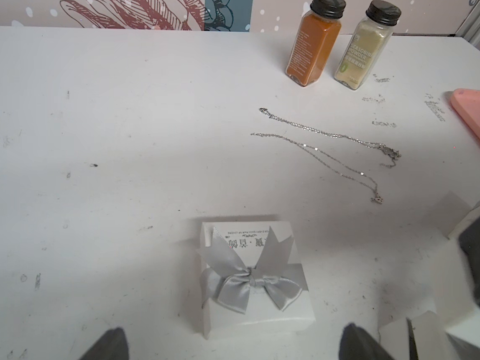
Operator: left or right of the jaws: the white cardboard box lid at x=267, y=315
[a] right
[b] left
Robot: a
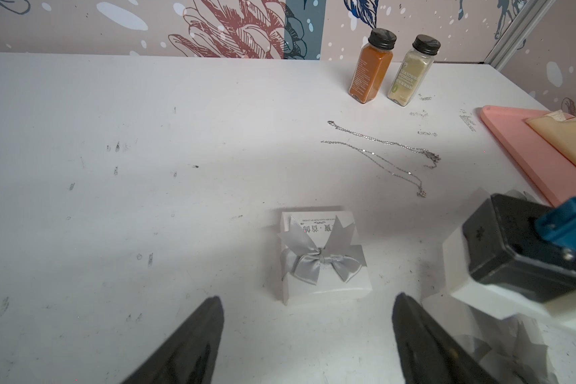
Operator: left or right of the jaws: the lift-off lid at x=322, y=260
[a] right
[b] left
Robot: a
